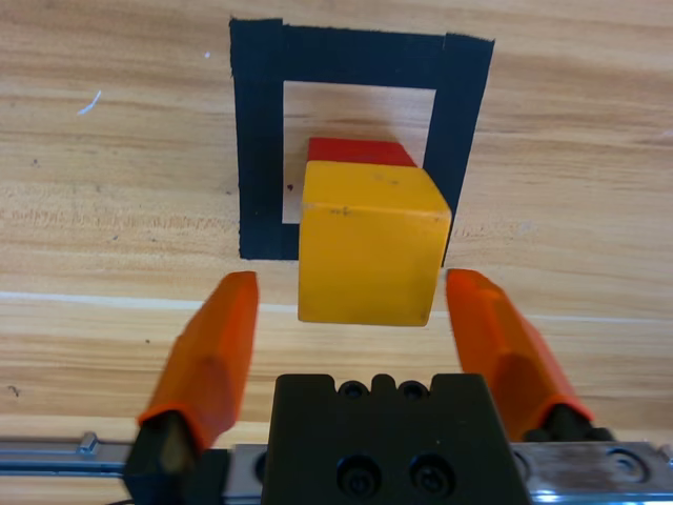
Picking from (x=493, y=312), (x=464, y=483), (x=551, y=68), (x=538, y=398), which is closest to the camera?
(x=464, y=483)

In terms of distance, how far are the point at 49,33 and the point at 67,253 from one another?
0.097 metres

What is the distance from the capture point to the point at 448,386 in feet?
0.262

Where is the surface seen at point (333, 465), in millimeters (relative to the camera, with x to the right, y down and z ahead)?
(0, 33, 65)

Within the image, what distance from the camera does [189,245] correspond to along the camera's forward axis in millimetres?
200

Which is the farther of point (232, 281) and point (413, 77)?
point (413, 77)

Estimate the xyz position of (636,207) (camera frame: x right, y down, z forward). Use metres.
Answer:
(0.145, -0.026, 0.197)

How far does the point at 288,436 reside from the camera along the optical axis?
2.75 inches

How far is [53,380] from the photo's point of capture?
9.47 inches

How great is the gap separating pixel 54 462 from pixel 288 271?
20.0cm

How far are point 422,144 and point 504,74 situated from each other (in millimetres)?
42

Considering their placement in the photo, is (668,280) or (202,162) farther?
(668,280)

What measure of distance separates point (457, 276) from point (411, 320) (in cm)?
2.7

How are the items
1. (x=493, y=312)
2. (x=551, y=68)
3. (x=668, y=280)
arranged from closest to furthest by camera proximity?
(x=493, y=312)
(x=551, y=68)
(x=668, y=280)

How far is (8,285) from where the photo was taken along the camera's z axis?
8.20 inches

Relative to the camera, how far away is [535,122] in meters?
0.176

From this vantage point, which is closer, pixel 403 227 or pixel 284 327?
pixel 403 227

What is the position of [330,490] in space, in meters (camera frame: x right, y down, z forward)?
(-0.001, 0.034, 0.061)

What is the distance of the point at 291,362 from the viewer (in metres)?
0.238

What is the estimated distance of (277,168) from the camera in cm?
18.3

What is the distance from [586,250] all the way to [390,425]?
0.183m

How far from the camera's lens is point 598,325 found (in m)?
0.231

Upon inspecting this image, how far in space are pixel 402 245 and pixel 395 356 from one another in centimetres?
13.9
